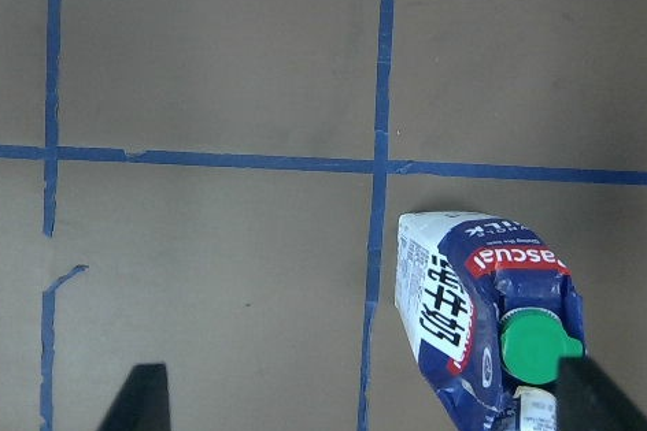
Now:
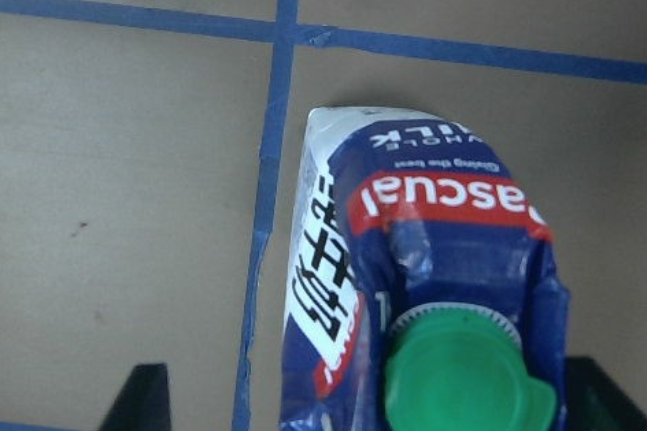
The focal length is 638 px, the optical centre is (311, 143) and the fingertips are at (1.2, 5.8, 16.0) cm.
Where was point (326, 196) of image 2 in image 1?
[439, 266]
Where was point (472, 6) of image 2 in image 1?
[500, 142]
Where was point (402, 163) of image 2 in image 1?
[490, 242]
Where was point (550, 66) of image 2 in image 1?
[555, 176]
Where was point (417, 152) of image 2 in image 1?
[495, 236]
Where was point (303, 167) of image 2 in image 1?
[410, 253]
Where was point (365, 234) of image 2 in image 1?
[481, 277]
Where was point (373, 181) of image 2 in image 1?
[479, 252]
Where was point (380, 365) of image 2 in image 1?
[498, 337]
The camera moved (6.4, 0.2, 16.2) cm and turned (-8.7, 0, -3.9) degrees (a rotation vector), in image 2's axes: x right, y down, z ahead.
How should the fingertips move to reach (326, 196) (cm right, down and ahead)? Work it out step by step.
Match in image 1: (439, 266)
Lens distortion: small
Corrected for the turn = (439, 266) rotated by (8.7, 0, 3.9) degrees = (431, 176)
Parallax in x = 431 - 326 = 105 px
Pixels from centre = 431 - 311 = 120 px
Depth = (focal length * move right - pixels from centre * move ahead) / parallax = (638 * 6.4 - 120 * 16.2) / 105 = (4083.2 - 1944) / 105 = 2139.2 / 105 = 20.4 cm
Right of the camera = (x - centre x) * depth / focal length = (326 - 311) * 20.4 / 638 = 0.5 cm
Down from the camera = (y - centre y) * depth / focal length = (196 - 143) * 20.4 / 638 = 1.7 cm
Offset = (right, down, depth) - fingertips = (0.5, 1.7, 20.4) - (1.2, 5.8, 16.0) = (-0.7, -4.1, 4.4) cm
Is that point where the fingertips would close? no
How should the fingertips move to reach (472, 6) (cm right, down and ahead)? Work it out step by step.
Match in image 1: (500, 142)
Lens distortion: small
Corrected for the turn = (500, 142) rotated by (8.7, 0, 3.9) degrees = (505, 58)
Parallax in y = 58 - 6 = 52 px
Pixels from centre = 58 - 143 = -85 px
Depth = (focal length * move down - pixels from centre * move ahead) / parallax = (638 * 0.2 - (-85) * 16.2) / 52 = (127.6 - (-1377)) / 52 = 1504.6 / 52 = 28.9 cm
Right of the camera = (x - centre x) * depth / focal length = (472 - 311) * 28.9 / 638 = 7.3 cm
Down from the camera = (y - centre y) * depth / focal length = (6 - 143) * 28.9 / 638 = -6.2 cm
Offset = (right, down, depth) - fingertips = (7.3, -6.2, 28.9) - (1.2, 5.8, 16.0) = (6.1, -12.0, 12.9) cm
Is that point where the fingertips would close? no
